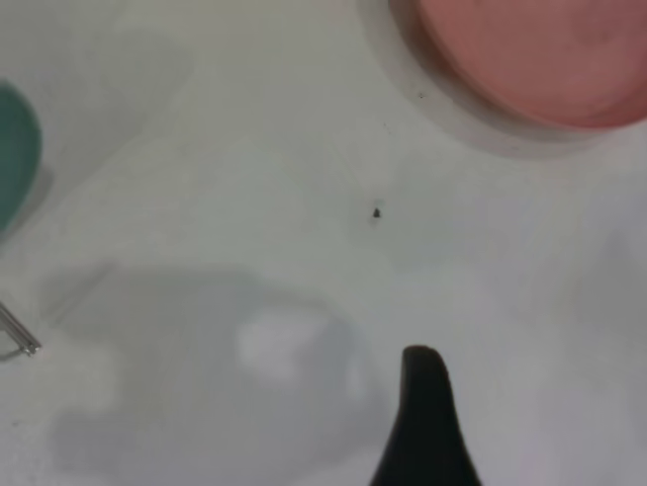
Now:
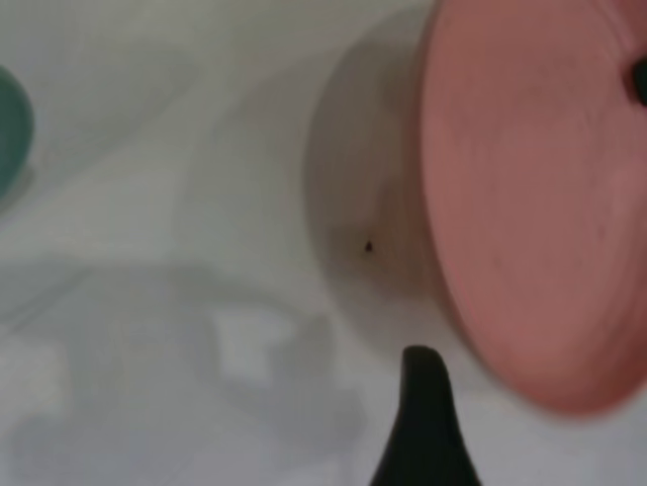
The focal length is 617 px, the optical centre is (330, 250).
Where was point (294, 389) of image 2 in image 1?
[316, 356]
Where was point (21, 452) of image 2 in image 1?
[69, 435]
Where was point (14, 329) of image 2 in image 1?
[50, 324]
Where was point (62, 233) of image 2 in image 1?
[83, 230]
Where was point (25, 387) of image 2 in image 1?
[66, 375]
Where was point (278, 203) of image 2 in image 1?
[283, 181]
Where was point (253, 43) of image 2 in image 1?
[243, 29]
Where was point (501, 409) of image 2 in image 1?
[521, 358]
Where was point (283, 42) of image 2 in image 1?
[272, 24]
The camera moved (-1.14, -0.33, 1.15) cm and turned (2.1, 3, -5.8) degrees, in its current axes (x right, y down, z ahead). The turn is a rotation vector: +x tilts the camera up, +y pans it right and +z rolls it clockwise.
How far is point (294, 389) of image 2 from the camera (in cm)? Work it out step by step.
In image 1: (316, 356)
Lens distortion: small
Corrected for the turn = (316, 356) rotated by (-2.1, -3, 5.8) degrees = (272, 376)
Shift in x = 272 − 294 = -22 px
Pixels from centre = 272 − 330 = -58 px
Depth = (focal length × move right − pixels from centre × move ahead) / shift = (617 × (-1.14) − (-58) × 1.15) / (-22) = (-703.38 − (-66.7)) / (-22) = -636.68 / (-22) = 28.9 cm
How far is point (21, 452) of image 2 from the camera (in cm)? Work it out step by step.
In image 1: (69, 435)
Lens distortion: small
Corrected for the turn = (69, 435) rotated by (-2.1, -3, 5.8) degrees = (7, 435)
Shift in y = 435 − 452 = -17 px
Pixels from centre = 435 − 250 = 185 px
Depth = (focal length × move down − pixels from centre × move ahead) / shift = (617 × (-0.33) − 185 × 1.15) / (-17) = (-203.61 − 212.75) / (-17) = -416.36 / (-17) = 24.5 cm
